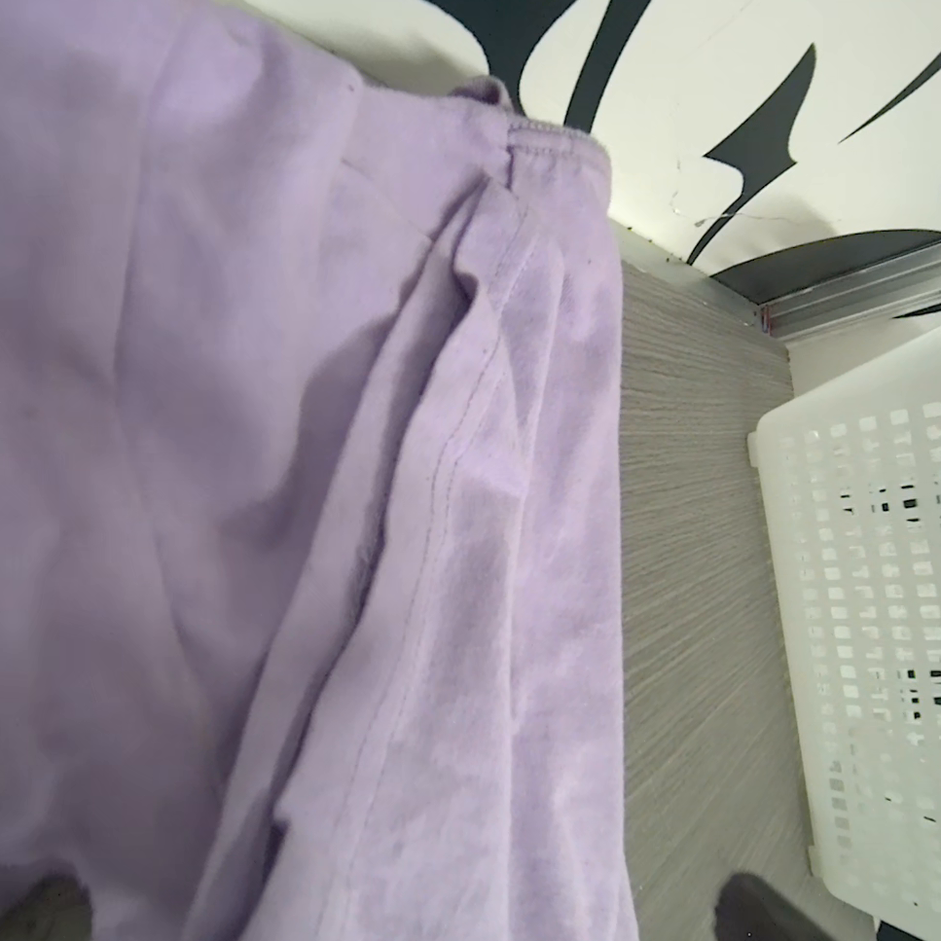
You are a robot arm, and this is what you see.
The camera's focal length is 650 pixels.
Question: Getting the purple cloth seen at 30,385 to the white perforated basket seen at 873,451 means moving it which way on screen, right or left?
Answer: right

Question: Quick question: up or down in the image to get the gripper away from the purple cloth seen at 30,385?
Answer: down

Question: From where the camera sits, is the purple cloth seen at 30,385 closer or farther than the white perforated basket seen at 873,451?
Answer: closer

